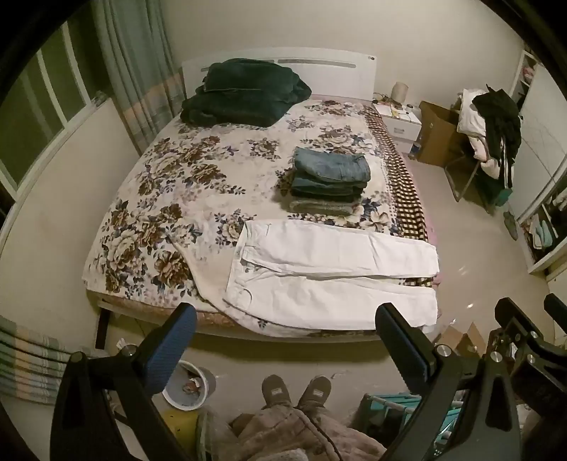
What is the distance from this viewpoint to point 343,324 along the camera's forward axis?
2.262 feet

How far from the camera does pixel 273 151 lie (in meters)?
1.148

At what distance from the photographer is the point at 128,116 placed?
108.9 centimetres

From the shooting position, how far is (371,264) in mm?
782

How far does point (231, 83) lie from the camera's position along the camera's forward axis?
4.115 feet

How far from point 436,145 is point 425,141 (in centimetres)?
14.0

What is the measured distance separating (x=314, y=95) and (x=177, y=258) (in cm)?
178.0

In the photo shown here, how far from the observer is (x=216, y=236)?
2.826ft

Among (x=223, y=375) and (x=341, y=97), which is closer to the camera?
(x=223, y=375)

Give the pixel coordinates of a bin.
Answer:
[187,386]

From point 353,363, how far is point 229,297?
0.777 m

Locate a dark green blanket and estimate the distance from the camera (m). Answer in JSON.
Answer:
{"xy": [241, 92], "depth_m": 1.268}

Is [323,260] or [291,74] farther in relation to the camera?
[291,74]

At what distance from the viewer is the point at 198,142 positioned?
3.970ft

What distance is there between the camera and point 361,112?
1451 millimetres

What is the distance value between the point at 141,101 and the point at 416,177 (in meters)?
2.497

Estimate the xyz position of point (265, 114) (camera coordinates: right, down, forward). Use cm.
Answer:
(-13.4, -85.6, 129.0)

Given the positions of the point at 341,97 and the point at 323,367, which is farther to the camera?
the point at 341,97

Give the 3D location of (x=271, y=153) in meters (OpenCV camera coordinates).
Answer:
(-0.072, -0.483, 1.136)
